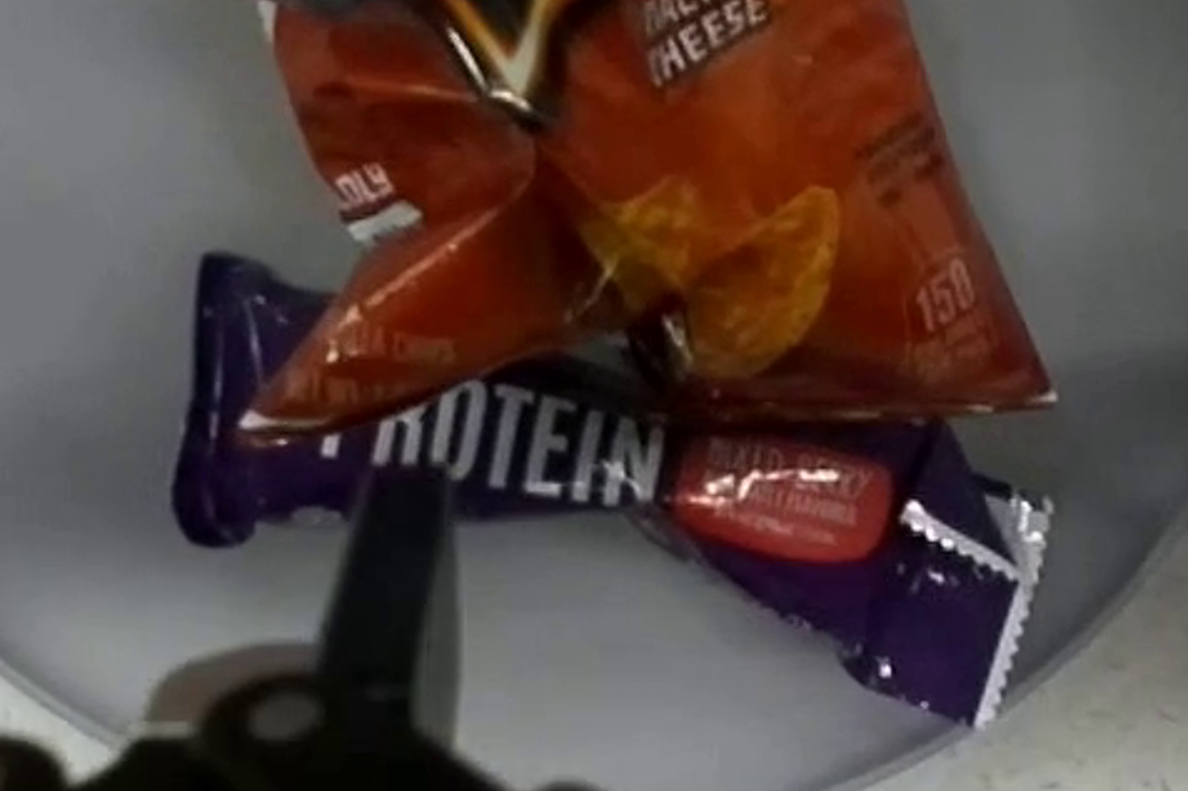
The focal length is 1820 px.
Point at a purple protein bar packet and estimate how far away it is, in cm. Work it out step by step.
Location: (869, 537)
Edges: (193, 394), (1034, 590)
Span in pixels = sqrt((1034 - 193)**2 + (590 - 394)**2) = 864 px
Physical span ~ 14.4 cm
Distance = focal length * physical span / span in pixels = 1820 * 14.4 / 864 = 30.3 cm
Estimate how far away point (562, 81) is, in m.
0.226
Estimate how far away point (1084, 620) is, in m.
0.326
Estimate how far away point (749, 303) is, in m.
0.242
